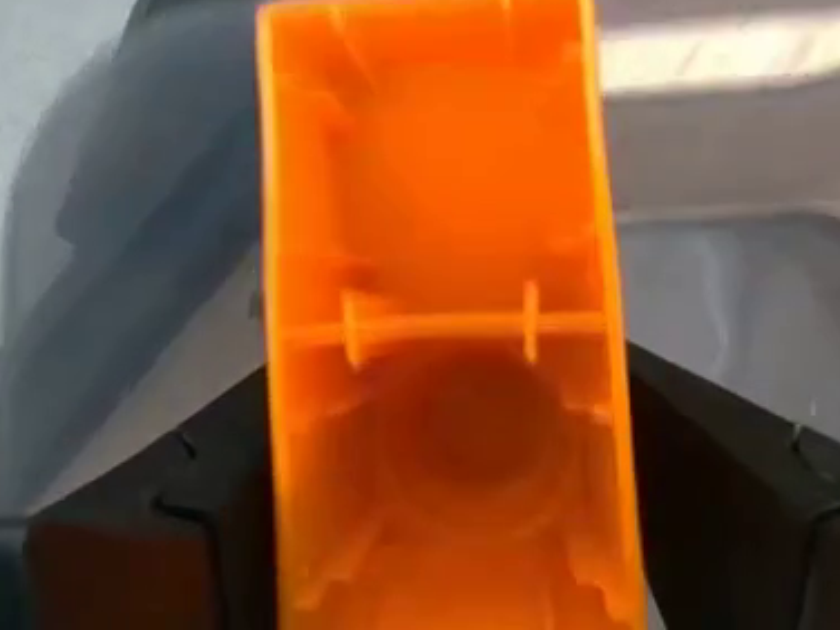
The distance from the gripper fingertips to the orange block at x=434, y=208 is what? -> 3.1cm.
